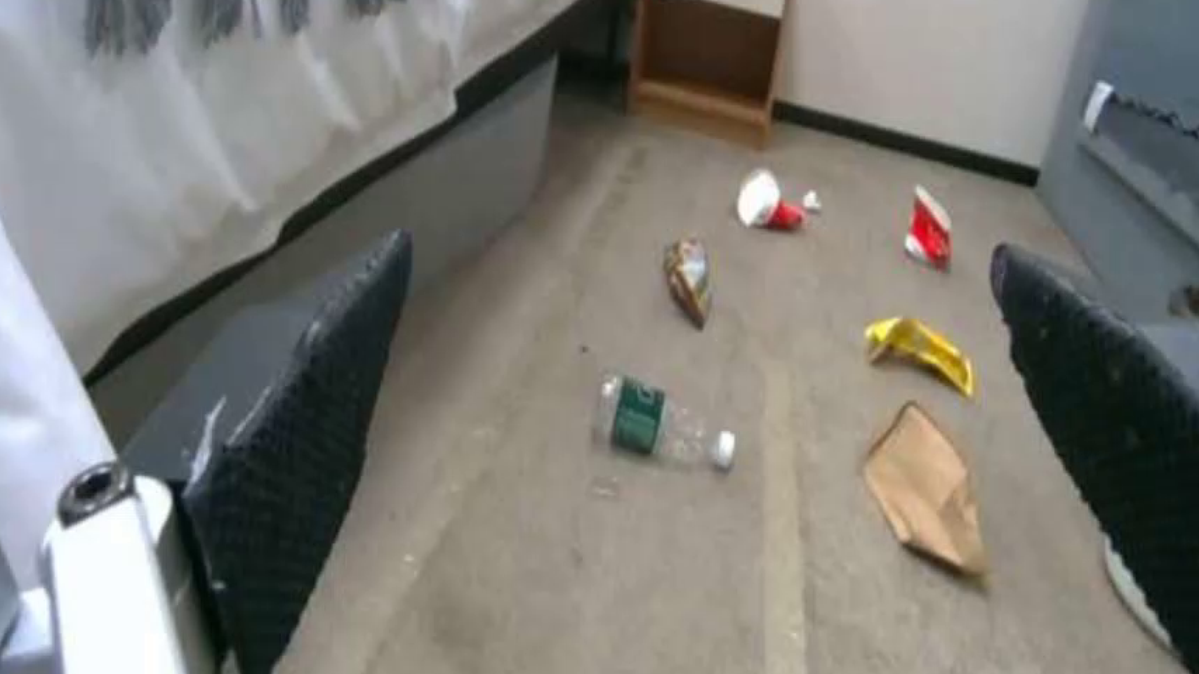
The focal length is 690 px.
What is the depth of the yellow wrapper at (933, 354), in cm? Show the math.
True size: about 17.2 cm
Opposite edges: (865, 330), (972, 369)
Size in pixels = sqrt((972 - 865)^2 + (369 - 330)^2) = 114 px
Depth = focal length * true size / size in pixels = 690 * 17.2 / 114 = 104.1 cm
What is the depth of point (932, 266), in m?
1.40
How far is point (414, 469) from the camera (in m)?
0.69
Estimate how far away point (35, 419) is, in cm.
24.1
